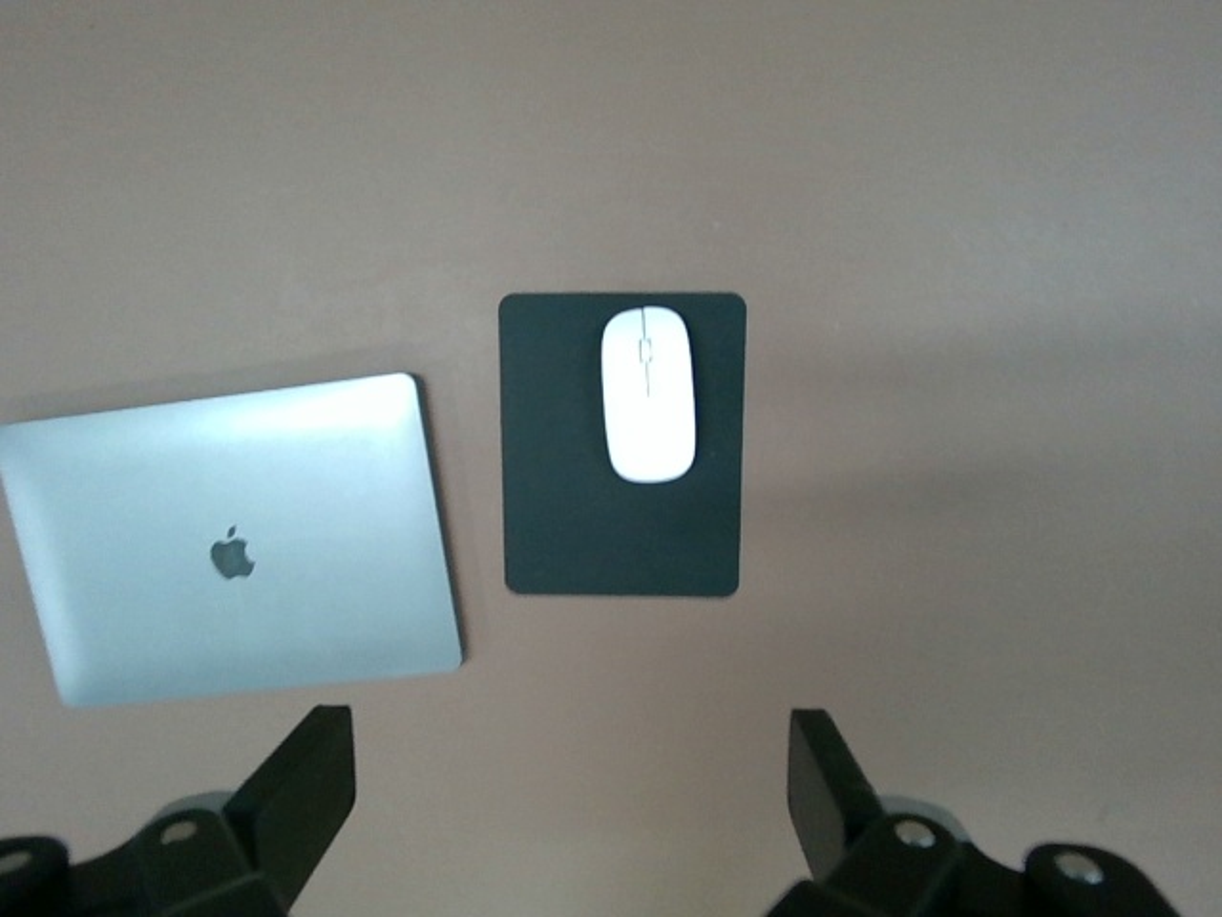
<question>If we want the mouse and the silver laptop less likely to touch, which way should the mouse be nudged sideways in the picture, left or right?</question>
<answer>right</answer>
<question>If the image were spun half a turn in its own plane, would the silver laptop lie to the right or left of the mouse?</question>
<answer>right</answer>
